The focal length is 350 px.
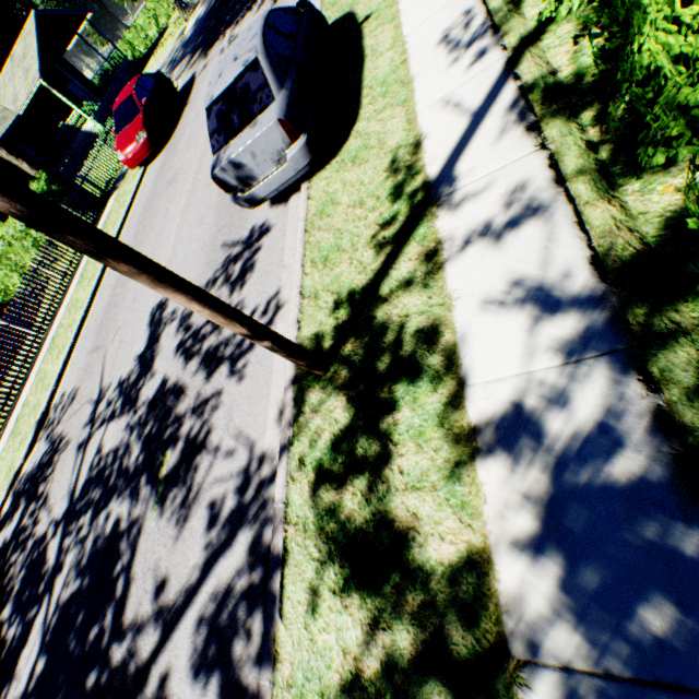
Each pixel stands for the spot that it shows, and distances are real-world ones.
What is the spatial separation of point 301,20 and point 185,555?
8.67m

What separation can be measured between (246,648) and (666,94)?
17.5 feet

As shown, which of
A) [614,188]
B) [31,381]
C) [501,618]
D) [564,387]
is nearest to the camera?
[501,618]

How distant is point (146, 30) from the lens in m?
34.8

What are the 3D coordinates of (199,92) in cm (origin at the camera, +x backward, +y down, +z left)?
(-1379, -1015, 592)

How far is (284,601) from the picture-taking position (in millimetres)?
3100

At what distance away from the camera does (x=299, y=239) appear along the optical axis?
17.2ft

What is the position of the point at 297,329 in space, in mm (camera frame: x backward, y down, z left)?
(-4457, -258, 662)

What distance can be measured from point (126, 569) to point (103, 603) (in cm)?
55

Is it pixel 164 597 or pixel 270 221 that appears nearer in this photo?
pixel 164 597

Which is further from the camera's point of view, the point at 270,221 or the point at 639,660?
the point at 270,221

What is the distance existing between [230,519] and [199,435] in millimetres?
1443

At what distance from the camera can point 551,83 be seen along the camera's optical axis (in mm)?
3693

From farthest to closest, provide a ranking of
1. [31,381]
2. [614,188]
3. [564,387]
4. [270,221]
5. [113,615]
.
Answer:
1. [31,381]
2. [270,221]
3. [113,615]
4. [614,188]
5. [564,387]

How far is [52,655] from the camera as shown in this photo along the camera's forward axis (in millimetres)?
4914

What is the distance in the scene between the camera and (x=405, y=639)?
245cm

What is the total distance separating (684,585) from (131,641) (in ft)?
17.7

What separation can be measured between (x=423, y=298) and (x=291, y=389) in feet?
6.00

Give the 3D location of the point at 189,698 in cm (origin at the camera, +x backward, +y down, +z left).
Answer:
(-340, 340, 156)

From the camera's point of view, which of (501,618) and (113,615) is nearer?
(501,618)

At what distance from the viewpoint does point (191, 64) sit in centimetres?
1712

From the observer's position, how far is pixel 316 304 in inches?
175

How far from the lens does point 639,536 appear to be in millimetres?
1995
